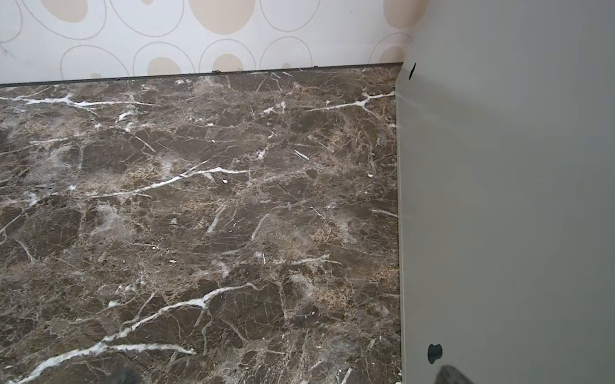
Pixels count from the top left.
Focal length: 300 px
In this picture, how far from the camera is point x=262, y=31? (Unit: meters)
approximately 0.533 m
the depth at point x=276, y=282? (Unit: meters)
approximately 0.327 m
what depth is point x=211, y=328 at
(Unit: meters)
approximately 0.287 m
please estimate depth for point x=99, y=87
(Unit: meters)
approximately 0.459 m
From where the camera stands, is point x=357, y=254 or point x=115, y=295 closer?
point x=115, y=295
